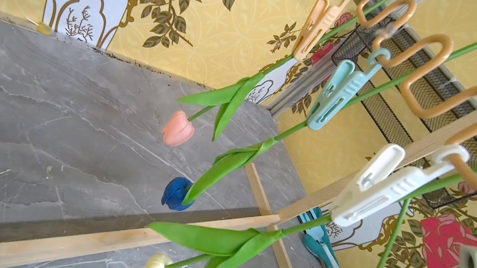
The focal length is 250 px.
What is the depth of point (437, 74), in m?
0.587
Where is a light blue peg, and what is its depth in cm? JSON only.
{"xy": [336, 94], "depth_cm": 20.3}
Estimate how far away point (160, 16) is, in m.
0.528
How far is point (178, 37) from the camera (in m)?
0.581
